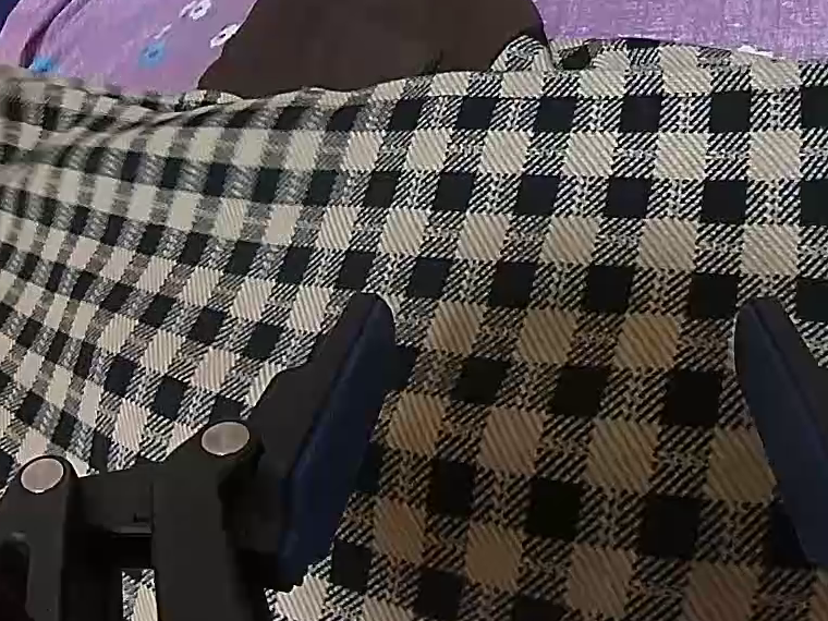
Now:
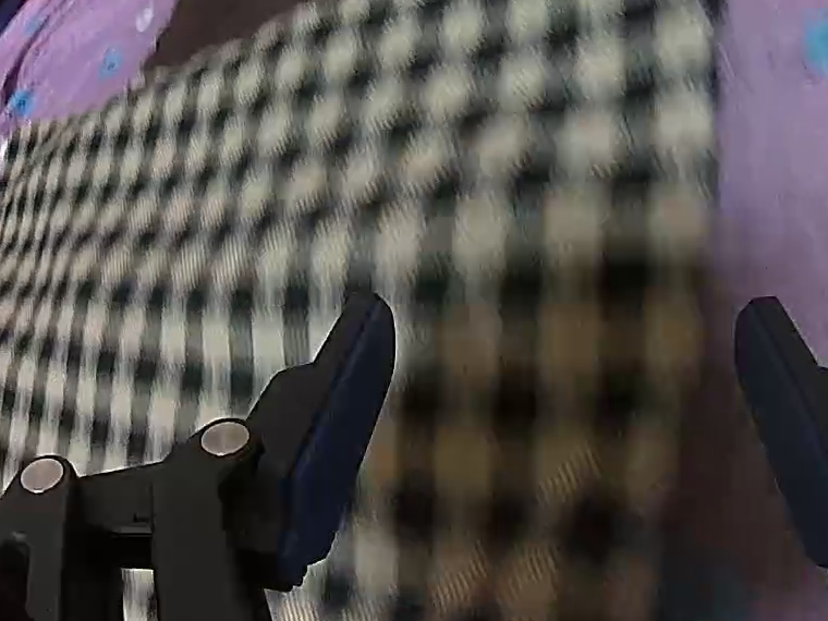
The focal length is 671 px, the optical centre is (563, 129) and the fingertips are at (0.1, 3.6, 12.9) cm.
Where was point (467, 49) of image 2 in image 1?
[687, 164]
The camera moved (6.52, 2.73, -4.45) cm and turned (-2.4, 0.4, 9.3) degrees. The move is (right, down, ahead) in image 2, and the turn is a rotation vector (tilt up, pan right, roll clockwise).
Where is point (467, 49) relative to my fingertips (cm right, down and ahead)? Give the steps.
In image 1: (687, 164)
Lens distortion: small
Corrected for the turn = (687, 164) rotated by (2.4, -0.4, -9.3) degrees = (684, 116)
Disparity in x = 684 - 467 = 217 px
Pixels from centre = 684 - 563 = 121 px
Depth = (focal length × move right - pixels from centre × move ahead) / disparity = (671 × 6.52 - 121 × (-4.45)) / 217 = (4374.92 - (-538.45)) / 217 = 4913.37 / 217 = 22.6 cm
Right of the camera = (x - centre x) × depth / focal length = (467 - 563) × 22.6 / 671 = -3.2 cm
Down from the camera = (y - centre y) × depth / focal length = (49 - 129) × 22.6 / 671 = -2.7 cm
From the fingertips = (right, down, depth) - fingertips = (-3.2, -2.7, 22.6) - (0.1, 3.6, 12.9) = (-3.3, -6.3, 9.7) cm
If I closed now, would that point be between the fingertips? no
